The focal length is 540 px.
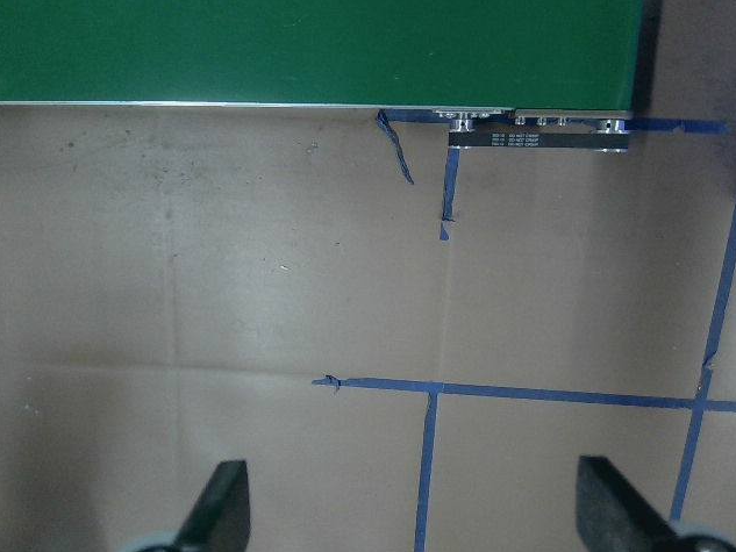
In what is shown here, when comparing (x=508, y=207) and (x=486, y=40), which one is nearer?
(x=486, y=40)

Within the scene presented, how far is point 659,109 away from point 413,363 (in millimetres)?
294

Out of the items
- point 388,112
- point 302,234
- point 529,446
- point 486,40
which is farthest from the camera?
point 529,446

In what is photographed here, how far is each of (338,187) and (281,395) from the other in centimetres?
20.4

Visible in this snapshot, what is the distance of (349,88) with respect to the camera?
37.5 centimetres

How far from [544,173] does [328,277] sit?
8.04 inches

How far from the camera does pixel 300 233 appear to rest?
0.475 metres

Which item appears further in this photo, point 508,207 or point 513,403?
point 513,403

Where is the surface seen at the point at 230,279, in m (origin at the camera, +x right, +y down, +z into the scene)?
(-0.124, 0.003, 0.490)

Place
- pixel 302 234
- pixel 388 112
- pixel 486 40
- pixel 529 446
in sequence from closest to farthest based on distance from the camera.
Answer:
pixel 486 40, pixel 388 112, pixel 302 234, pixel 529 446

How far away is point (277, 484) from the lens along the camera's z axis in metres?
0.537

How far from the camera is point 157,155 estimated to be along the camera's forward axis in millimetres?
468

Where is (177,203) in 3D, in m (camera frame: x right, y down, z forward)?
(-0.168, -0.064, 0.477)

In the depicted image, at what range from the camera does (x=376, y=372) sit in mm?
501

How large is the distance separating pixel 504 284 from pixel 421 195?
0.106 metres

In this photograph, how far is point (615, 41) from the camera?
35.8cm

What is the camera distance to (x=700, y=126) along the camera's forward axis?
0.430 meters

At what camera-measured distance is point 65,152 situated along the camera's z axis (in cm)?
47.4

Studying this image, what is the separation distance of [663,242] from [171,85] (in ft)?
1.340

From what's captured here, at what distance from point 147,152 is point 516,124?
12.15 inches

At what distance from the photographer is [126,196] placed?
479mm

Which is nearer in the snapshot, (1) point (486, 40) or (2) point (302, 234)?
(1) point (486, 40)

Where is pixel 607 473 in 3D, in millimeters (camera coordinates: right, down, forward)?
(58, 48, 131)
